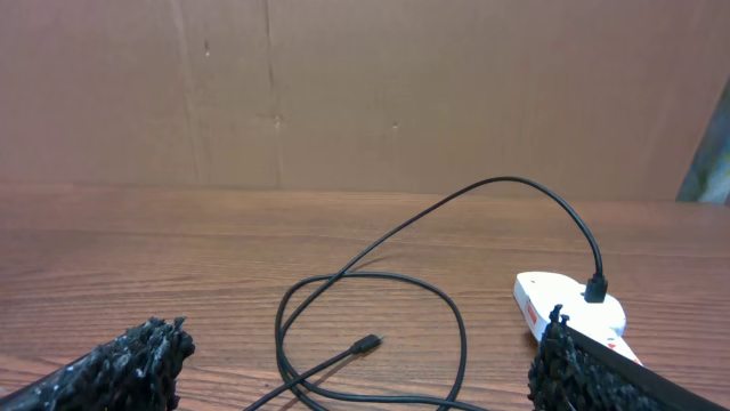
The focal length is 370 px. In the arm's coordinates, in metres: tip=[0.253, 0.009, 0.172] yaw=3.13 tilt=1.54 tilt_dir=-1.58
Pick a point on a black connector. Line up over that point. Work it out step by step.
Black connector: at (597, 287)
Spot straight below the gripper: below the picture
Offset right in the picture ~ 0.184 m
Offset up in the picture ~ 0.162 m
Picture right, in the arm's axes = (cos(yaw), sin(yaw)) = (cos(3.13), sin(3.13)) = (-1.000, 0.012)
Picture up, in the arm's axes = (-sin(yaw), cos(yaw)) = (-0.012, -1.000)
Move = offset right * picture right + offset up * picture up = 0.184 * (-1.000, 0.012) + 0.162 * (-0.012, -1.000) = (-0.186, -0.160) m
New position = tip + move = (0.253, 0.009) + (-0.186, -0.160) = (0.067, -0.151) m
Length of the move = sqrt((-0.186)**2 + (-0.160)**2) = 0.245 m
Lined up before moving (within 0.02 m)? 0.245 >= 0.02, so no
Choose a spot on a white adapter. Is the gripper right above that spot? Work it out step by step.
White adapter: at (545, 290)
Spot straight below the gripper: below the picture
Offset right in the picture ~ 0.167 m
Offset up in the picture ~ 0.197 m
Picture right, in the arm's axes = (cos(yaw), sin(yaw)) = (cos(3.13), sin(3.13)) = (-1.000, 0.012)
Picture up, in the arm's axes = (-sin(yaw), cos(yaw)) = (-0.012, -1.000)
Move = offset right * picture right + offset up * picture up = 0.167 * (-1.000, 0.012) + 0.197 * (-0.012, -1.000) = (-0.169, -0.195) m
New position = tip + move = (0.253, 0.009) + (-0.169, -0.195) = (0.084, -0.186) m
Length of the move = sqrt((-0.169)**2 + (-0.195)**2) = 0.258 m
Lined up (within 0.02 m)? 0.258 >= 0.02, so no
